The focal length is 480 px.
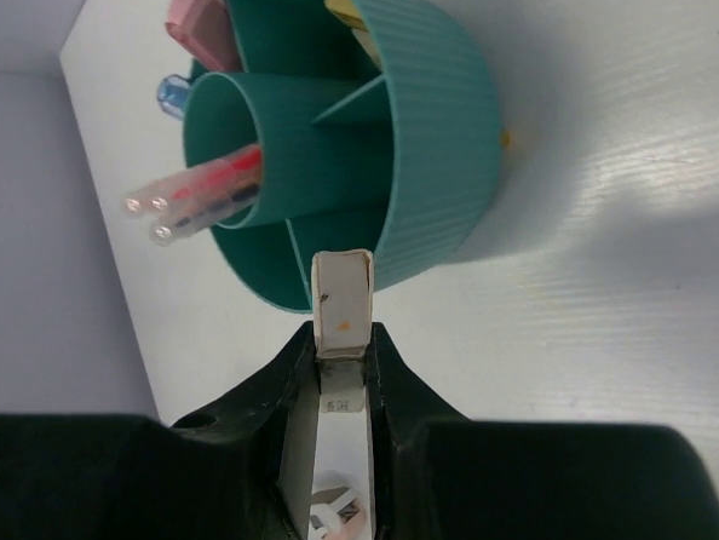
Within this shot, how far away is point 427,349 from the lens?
294 mm

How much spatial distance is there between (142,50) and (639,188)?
18.90 inches

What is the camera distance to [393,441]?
0.133ft

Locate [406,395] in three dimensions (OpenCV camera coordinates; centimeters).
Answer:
(0.9, 2.3, 8.8)

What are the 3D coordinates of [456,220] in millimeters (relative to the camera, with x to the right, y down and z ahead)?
(43, -21, 208)

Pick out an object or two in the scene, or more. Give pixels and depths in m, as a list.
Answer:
- pink block (201,22): 0.199 m
- small white block (341,303): 0.126 m
- light-blue capsule (173,97): 0.233 m

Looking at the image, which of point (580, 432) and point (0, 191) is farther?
point (0, 191)

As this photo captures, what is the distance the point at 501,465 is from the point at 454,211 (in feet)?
0.575

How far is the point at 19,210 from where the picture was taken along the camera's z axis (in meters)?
0.654

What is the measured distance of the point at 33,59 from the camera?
649 millimetres

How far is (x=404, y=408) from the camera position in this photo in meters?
0.081

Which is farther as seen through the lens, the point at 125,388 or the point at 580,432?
the point at 125,388

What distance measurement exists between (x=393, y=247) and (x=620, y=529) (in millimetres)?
154

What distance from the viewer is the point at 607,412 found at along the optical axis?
22.2 cm

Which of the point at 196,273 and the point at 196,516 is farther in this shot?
the point at 196,273

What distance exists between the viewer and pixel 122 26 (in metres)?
0.499

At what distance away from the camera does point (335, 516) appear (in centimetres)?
36.4

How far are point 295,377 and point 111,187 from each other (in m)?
0.619
